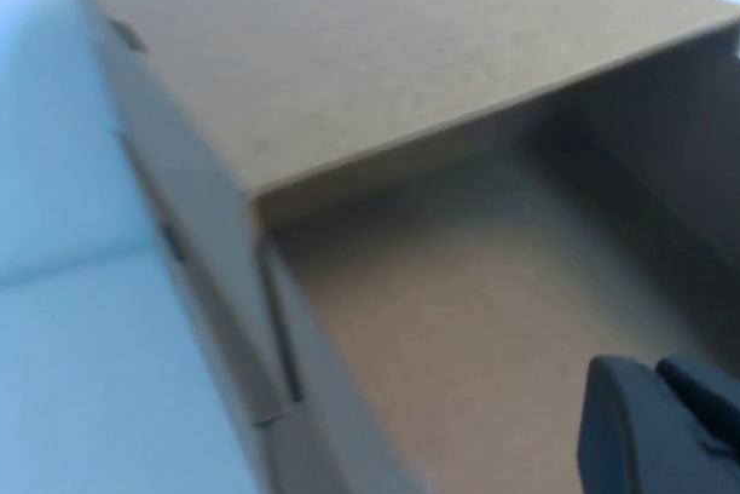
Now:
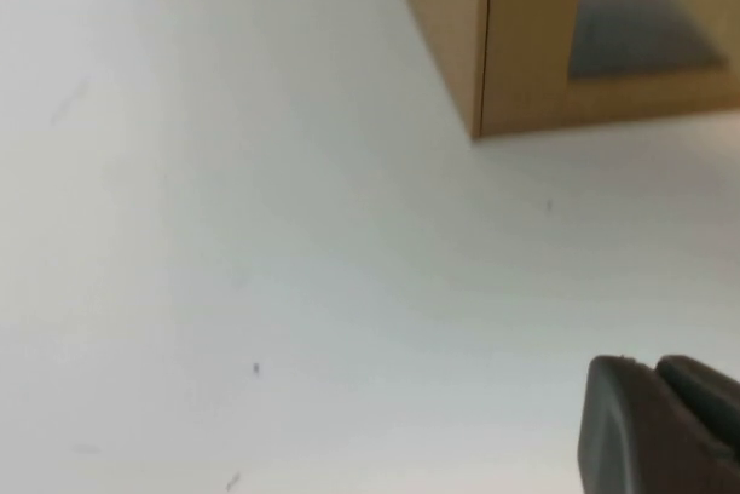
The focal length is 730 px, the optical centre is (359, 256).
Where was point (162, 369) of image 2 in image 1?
out of view
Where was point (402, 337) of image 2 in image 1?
out of view
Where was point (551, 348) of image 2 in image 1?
out of view
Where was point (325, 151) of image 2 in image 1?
out of view
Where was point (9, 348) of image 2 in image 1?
out of view
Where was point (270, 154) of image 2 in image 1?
out of view
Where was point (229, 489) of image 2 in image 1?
out of view
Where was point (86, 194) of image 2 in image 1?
out of view
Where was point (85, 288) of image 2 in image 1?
out of view
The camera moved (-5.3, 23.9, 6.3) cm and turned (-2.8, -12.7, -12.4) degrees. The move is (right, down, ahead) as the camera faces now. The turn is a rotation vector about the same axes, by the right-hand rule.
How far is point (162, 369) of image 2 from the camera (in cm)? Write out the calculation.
In image 1: out of view, so can't triangulate
Depth by eye ≈ 28.5 cm
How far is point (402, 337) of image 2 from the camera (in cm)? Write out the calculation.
In image 1: out of view, so can't triangulate
Depth by eye ≈ 29.4 cm
